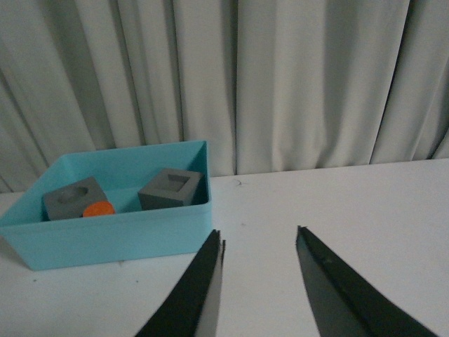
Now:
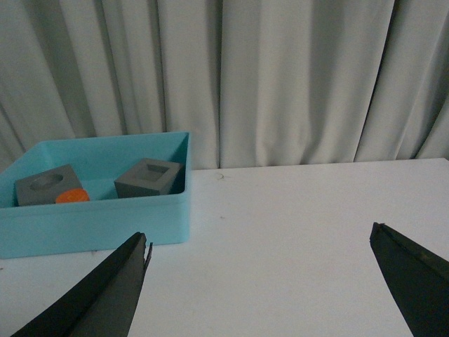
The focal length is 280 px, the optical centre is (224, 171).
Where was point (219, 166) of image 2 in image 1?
[235, 172]
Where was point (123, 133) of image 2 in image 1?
[140, 140]
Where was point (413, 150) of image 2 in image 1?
[430, 150]
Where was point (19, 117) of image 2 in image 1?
[42, 132]
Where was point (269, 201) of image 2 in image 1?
[288, 206]
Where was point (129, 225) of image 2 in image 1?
[156, 235]
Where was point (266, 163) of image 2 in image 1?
[282, 168]
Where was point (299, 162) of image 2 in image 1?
[315, 166]
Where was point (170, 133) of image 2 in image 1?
[188, 142]
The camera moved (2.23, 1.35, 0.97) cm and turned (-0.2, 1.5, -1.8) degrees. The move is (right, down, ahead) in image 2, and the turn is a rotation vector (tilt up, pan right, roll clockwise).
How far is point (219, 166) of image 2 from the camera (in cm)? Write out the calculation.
In image 1: (235, 172)
Lens distortion: small
With the camera's turn undone = (235, 172) rotated by (0.2, -1.5, 1.8) degrees = (228, 171)
Parallax in x = 228 - 219 = 9 px, too small to triangulate
Depth by eye ≈ 67.2 cm
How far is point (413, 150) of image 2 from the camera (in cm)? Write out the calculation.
In image 1: (430, 150)
Lens distortion: small
With the camera's turn undone = (430, 150) rotated by (0.2, -1.5, 1.8) degrees = (420, 156)
Parallax in x = 420 - 413 = 7 px, too small to triangulate
Depth by eye ≈ 66.9 cm
